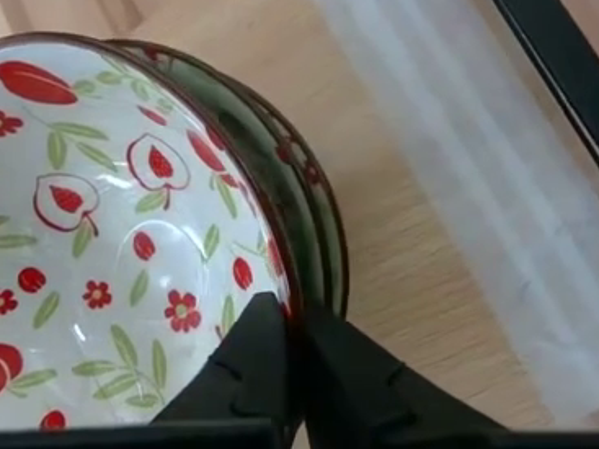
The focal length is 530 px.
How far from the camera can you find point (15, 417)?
13.5 centimetres

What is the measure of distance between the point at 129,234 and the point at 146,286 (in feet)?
0.05

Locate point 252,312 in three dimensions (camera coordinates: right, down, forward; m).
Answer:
(-0.009, 0.016, 0.096)

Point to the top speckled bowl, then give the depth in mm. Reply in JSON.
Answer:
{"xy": [115, 240], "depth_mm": 146}

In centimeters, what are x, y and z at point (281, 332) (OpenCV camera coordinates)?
(-0.3, 1.8, 8.6)

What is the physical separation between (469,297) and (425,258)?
0.02 metres

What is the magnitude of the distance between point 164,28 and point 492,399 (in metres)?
0.18

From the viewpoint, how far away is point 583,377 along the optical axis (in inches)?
6.65

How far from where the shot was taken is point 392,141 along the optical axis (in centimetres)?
18.7

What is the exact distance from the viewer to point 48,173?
0.450 feet

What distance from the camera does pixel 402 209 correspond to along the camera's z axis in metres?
0.18

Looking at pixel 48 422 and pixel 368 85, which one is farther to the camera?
pixel 368 85

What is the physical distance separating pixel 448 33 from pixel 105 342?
14.8 centimetres

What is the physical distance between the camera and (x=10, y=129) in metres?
0.13

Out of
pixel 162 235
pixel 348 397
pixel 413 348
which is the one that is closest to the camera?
pixel 348 397

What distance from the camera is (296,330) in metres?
0.09

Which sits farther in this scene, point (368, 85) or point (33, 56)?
point (368, 85)

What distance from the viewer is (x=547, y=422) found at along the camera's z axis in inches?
6.71
